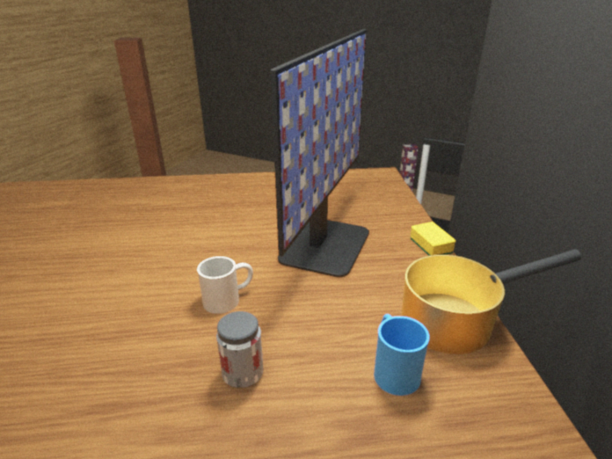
the sponge @ x=432, y=239 / the mug @ x=398, y=363 distance - 43 centimetres
distance camera to the sponge @ x=432, y=239 - 101 centimetres
range the monitor @ x=317, y=153 to the jar @ x=240, y=349 - 40 centimetres
the mug @ x=398, y=363 depth - 65 centimetres
estimated 3D distance, point x=395, y=239 to point x=431, y=229 - 9 centimetres
